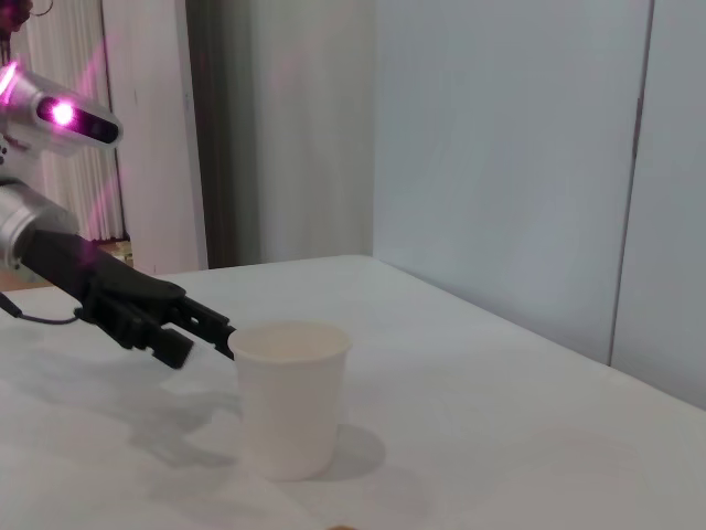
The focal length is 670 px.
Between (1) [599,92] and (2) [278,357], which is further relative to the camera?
(1) [599,92]

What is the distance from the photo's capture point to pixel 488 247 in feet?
2.389

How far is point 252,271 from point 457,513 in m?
0.548

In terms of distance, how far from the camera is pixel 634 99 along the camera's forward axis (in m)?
0.545

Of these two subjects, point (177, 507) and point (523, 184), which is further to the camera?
point (523, 184)

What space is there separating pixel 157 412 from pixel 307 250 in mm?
1082

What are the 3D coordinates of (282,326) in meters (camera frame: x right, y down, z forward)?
(-0.053, 0.040, 0.452)

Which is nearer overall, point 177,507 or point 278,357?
point 177,507

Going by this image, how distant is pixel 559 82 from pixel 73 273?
0.441 m

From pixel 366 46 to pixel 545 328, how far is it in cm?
73.5

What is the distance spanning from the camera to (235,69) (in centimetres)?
180.3

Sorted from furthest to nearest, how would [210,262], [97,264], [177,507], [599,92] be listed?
[210,262]
[599,92]
[97,264]
[177,507]

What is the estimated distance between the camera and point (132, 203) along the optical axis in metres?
2.374

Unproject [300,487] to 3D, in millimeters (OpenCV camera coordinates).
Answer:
(-36, 132, 403)

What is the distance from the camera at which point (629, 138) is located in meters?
0.554

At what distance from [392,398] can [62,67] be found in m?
2.403

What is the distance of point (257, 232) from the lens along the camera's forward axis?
1.848 metres

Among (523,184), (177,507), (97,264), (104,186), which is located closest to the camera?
(177,507)

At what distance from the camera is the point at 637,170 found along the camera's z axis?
1.810ft

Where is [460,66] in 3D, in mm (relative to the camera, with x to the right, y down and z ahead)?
(109, -218, 730)

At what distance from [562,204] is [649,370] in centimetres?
16.7

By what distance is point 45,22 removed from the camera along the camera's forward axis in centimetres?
243.3

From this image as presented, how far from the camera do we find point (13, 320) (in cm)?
67.2
